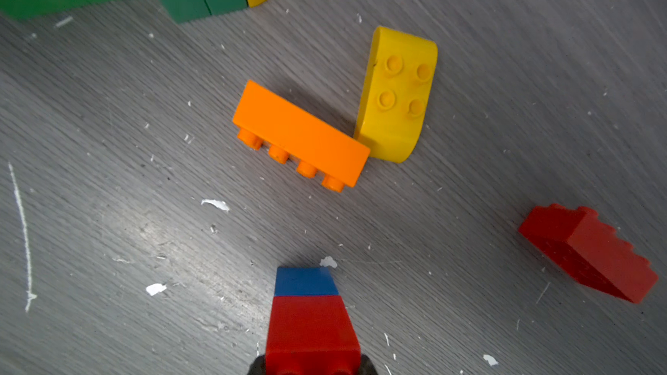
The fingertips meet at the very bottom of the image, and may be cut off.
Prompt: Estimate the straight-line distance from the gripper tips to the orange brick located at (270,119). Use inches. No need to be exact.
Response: ~4in

